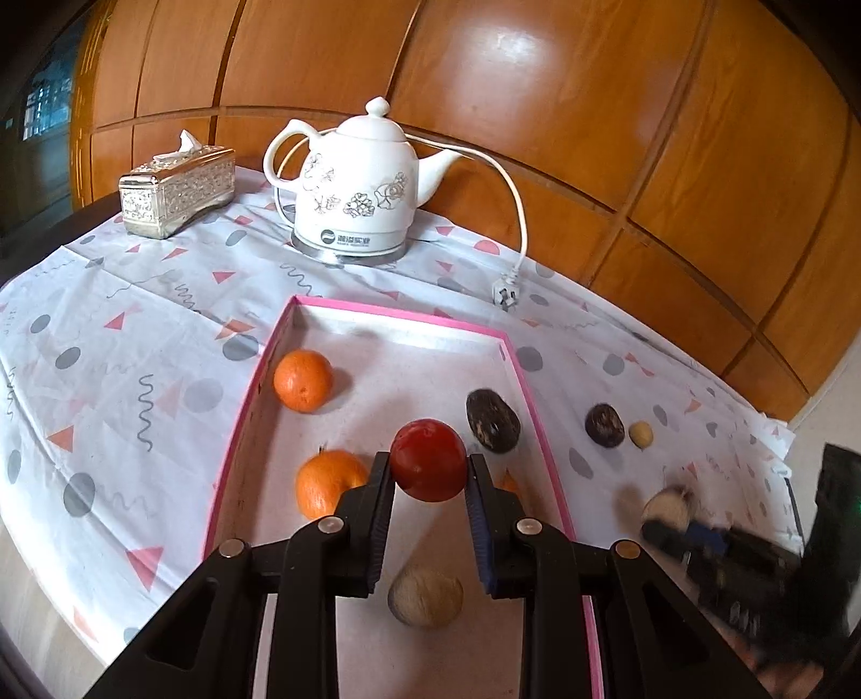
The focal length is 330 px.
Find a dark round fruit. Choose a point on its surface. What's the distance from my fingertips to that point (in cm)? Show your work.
Where the fingertips would meet: at (426, 461), depth ≈ 13.1 cm
Dark round fruit: at (494, 423), depth ≈ 20.5 cm
Ahead = object depth - fingertip depth = 20.5 - 13.1 = 7.4 cm
Right of the fingertips ≈ 4.3 cm
Down from the fingertips ≈ -0.4 cm
Distance = √(ahead² + right² + down²) = √(7.4² + 4.3² + (-0.4)²) = 8.6 cm
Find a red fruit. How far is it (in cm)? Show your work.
Location: (425, 455)
Edge pixels: (427, 419), (427, 501)
Apparent span = 501 - 419 = 82 px
Real span ≈ 2.8 cm
Depth = focal length × real span / apparent span = 330 × 2.8 / 82 = 11.3 cm
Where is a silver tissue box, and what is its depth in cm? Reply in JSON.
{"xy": [177, 185], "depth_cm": 28.8}
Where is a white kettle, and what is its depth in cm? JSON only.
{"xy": [360, 185], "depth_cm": 29.7}
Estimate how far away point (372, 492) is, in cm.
9.3
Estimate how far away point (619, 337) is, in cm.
43.8
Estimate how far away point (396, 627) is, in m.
0.129
